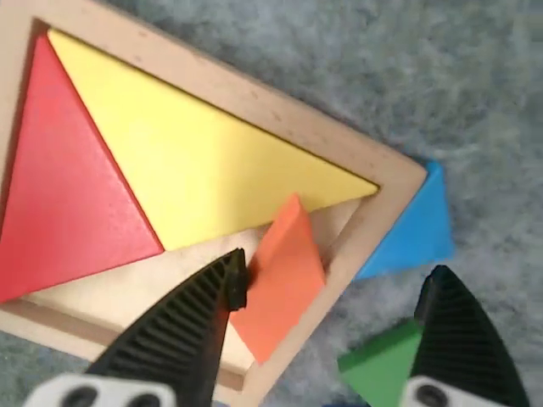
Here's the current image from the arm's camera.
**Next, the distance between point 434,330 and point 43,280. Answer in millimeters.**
119 mm

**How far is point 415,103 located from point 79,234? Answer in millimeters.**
107 mm

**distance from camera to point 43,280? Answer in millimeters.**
126 mm

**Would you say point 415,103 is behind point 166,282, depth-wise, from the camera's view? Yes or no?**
No

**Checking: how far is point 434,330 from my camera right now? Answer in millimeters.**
91 mm

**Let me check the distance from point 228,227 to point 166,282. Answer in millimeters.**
38 mm

